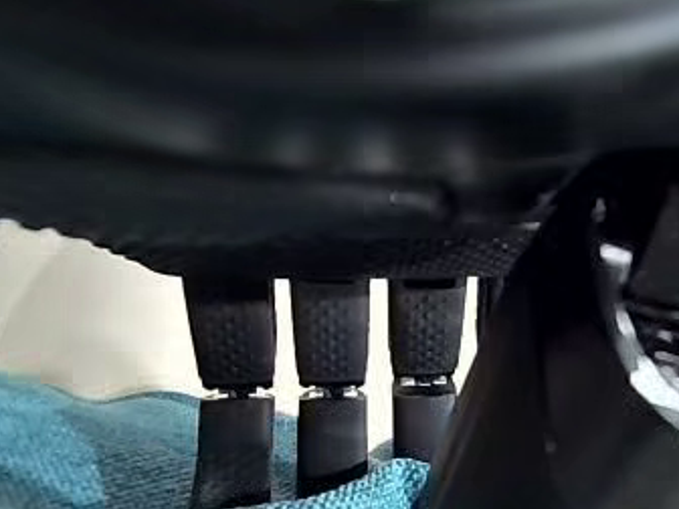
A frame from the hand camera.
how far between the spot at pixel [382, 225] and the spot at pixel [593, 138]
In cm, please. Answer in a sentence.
The segment joining the spot at pixel [382, 225] and the spot at pixel [593, 138] has a length of 2.6 cm.
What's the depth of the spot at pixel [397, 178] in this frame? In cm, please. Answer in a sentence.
The distance between the camera and the spot at pixel [397, 178] comes out to 7.0 cm.
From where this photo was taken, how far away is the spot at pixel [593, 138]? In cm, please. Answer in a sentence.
The spot at pixel [593, 138] appears at a camera distance of 6.3 cm.
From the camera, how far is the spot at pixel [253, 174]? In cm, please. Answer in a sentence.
The camera sees the spot at pixel [253, 174] at a depth of 6.9 cm.
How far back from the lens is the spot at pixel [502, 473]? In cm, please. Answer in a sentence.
The distance from the camera to the spot at pixel [502, 473] is 6.8 cm.
